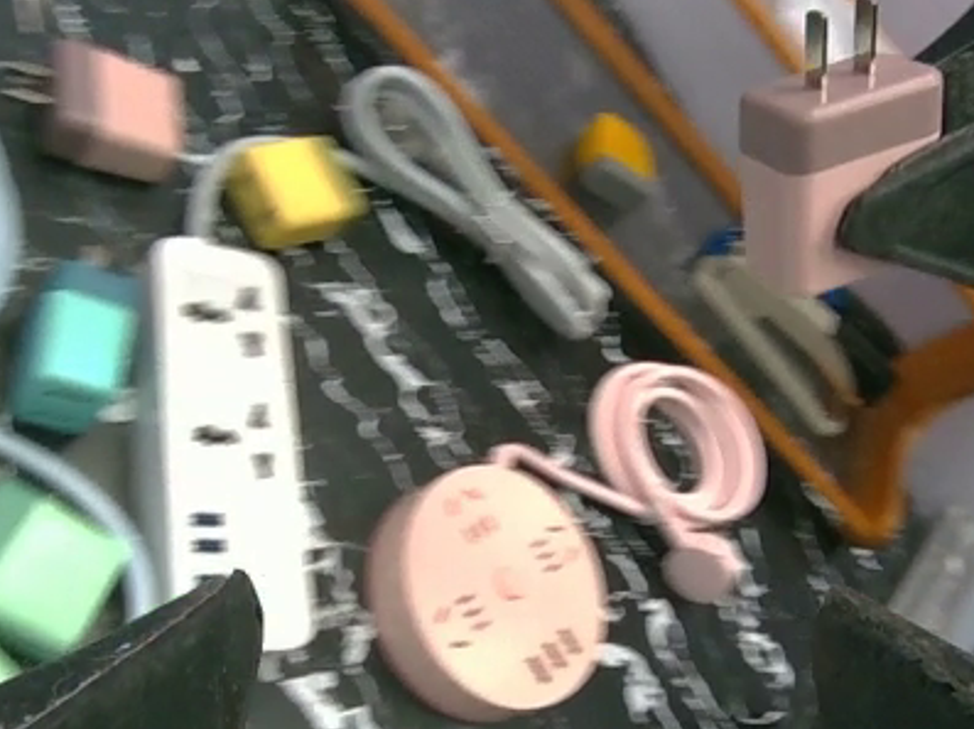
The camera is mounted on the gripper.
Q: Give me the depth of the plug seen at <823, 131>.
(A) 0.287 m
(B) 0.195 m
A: B
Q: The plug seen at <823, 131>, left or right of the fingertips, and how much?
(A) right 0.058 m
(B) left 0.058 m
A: A
